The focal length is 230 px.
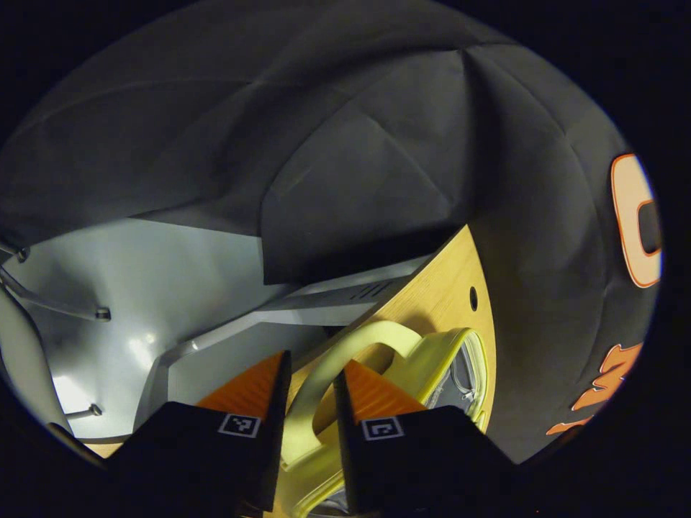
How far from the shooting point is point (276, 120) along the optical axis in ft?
1.305

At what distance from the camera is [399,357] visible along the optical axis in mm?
184

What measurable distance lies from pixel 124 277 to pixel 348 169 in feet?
2.809

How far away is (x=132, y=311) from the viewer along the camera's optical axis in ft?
1.729

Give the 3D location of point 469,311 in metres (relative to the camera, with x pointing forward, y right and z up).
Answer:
(0.421, 0.262, -0.121)

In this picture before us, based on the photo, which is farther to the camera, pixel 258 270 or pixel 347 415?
pixel 258 270

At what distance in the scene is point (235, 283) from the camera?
0.818 metres

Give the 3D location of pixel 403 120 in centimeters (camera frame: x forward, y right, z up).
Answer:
(42.0, 14.2, 35.1)

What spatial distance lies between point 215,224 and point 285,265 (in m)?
0.317

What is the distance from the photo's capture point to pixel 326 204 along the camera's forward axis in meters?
0.631

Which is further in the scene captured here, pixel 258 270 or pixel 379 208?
pixel 258 270

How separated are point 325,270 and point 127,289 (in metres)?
0.754

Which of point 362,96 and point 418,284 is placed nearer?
point 418,284

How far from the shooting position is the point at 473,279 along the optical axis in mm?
479

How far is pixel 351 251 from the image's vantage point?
2.443 ft

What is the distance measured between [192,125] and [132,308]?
707 millimetres

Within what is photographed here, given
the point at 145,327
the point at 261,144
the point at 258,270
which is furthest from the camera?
the point at 258,270

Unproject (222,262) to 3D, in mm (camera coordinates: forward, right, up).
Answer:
(805, -475, -16)

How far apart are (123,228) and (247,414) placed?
964mm

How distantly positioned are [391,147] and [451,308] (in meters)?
0.415

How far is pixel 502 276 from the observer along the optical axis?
505 millimetres

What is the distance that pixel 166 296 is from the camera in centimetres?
63.0

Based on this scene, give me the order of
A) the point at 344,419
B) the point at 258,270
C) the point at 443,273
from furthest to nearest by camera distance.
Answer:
1. the point at 258,270
2. the point at 443,273
3. the point at 344,419
